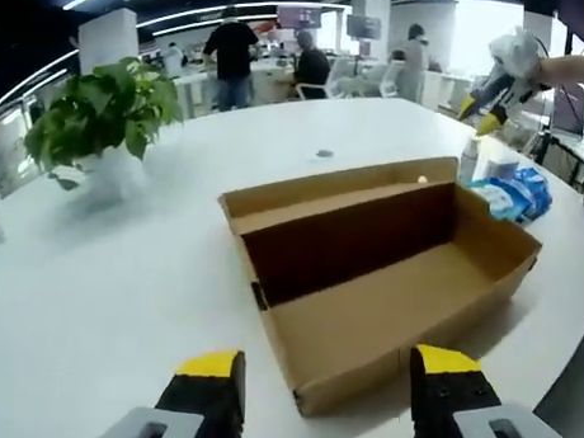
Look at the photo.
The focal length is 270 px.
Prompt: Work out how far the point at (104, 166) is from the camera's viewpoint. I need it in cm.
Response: 44.5 cm

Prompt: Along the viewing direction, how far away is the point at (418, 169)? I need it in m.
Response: 0.392 m

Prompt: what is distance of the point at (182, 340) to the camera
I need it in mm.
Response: 249 mm

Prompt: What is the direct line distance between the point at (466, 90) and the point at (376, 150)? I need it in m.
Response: 4.630 m

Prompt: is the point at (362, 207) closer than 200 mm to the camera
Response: no

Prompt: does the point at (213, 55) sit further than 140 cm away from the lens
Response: yes

